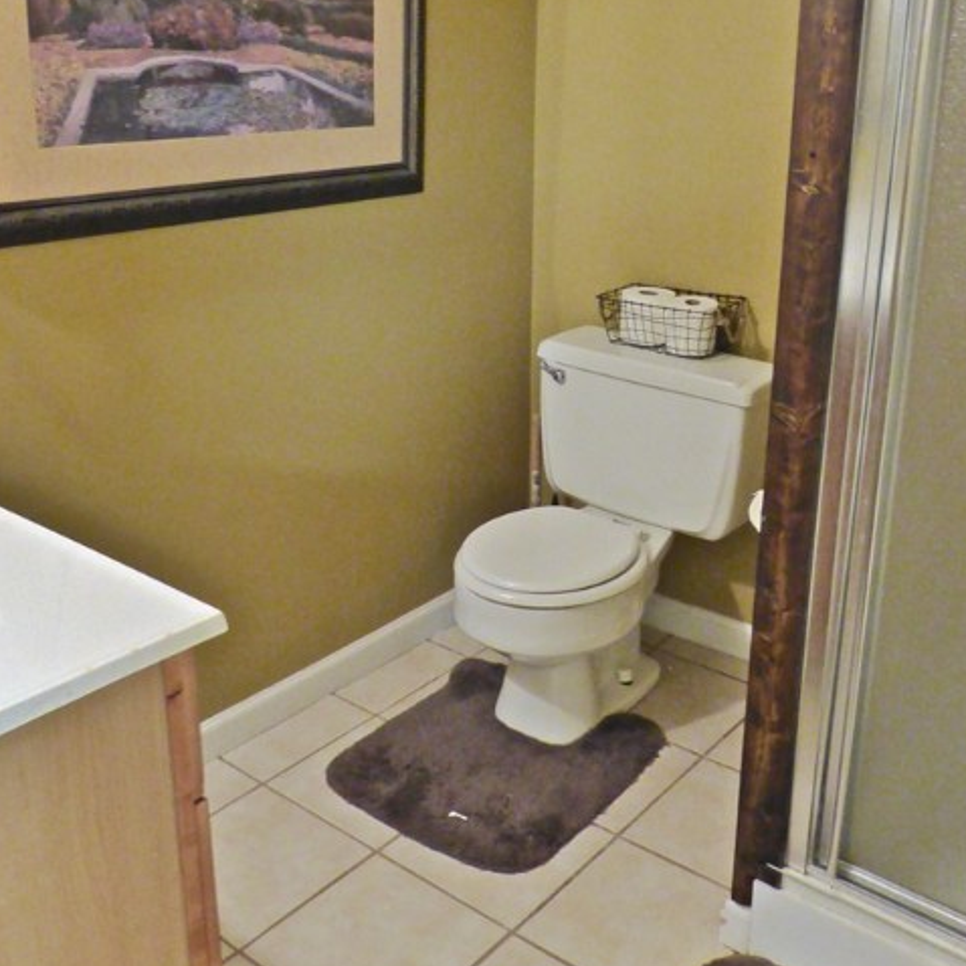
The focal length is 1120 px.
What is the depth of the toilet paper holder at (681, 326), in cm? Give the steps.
Endpoints: (598, 311), (744, 330)
Real size ≈ 33.2 cm
Size in the image = √((744 − 598)² + (330 − 311)²) = 147 px
Depth = focal length × real size ÷ size in the image = 1120 × 33.2 ÷ 147 = 253.0 cm
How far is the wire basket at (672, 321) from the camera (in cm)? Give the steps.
Endpoints: (598, 311), (744, 330)
Real size ≈ 33.2 cm
Size in the image = √((744 − 598)² + (330 − 311)²) = 147 px
Depth = focal length × real size ÷ size in the image = 1120 × 33.2 ÷ 147 = 253.0 cm
